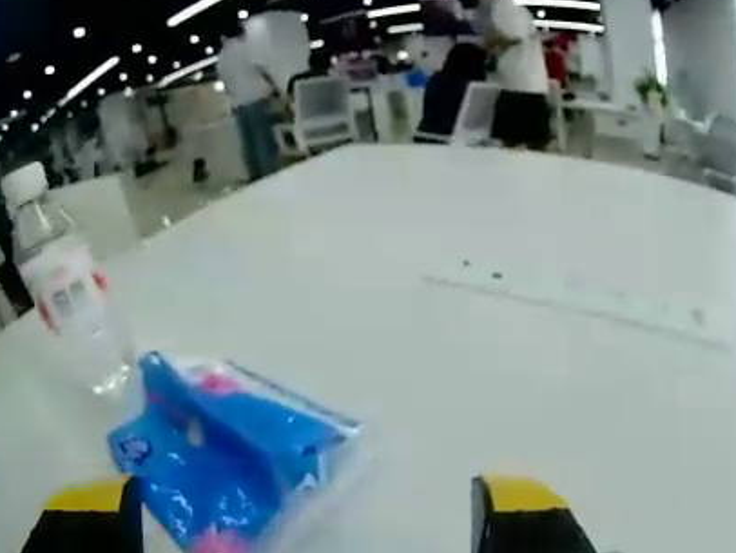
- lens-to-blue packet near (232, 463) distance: 15.5 cm.
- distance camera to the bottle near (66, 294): 19.0 cm.
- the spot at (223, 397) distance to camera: 17.7 cm.
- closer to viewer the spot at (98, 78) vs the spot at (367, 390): The spot at (367, 390).
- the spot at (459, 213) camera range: 46.5 cm.
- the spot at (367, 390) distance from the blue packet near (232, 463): 9.1 cm.
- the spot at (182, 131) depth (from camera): 419.8 cm.
